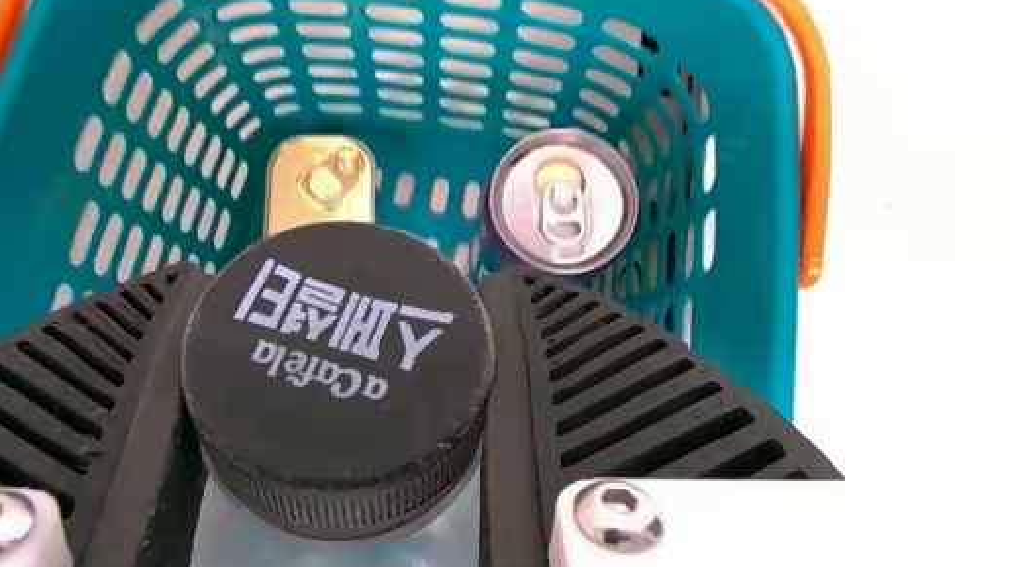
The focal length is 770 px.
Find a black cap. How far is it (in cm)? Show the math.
Position in the image: (338, 348)
Endpoints: (338, 222), (338, 538)
Size in the image = 538 - 222 = 316 px
Actual size ≈ 4.1 cm
Distance from the camera = focal length · actual size / size in the image = 770 · 4.1 / 316 = 10.0 cm
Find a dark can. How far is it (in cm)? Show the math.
Position in the image: (559, 199)
Endpoints: (484, 201), (637, 205)
Size in the image = √((637 - 484)² + (205 - 201)²) = 153 px
Actual size ≈ 5.6 cm
Distance from the camera = focal length · actual size / size in the image = 770 · 5.6 / 153 = 28.2 cm
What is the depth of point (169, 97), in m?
0.341
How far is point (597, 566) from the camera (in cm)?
6.2
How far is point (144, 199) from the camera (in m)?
0.335
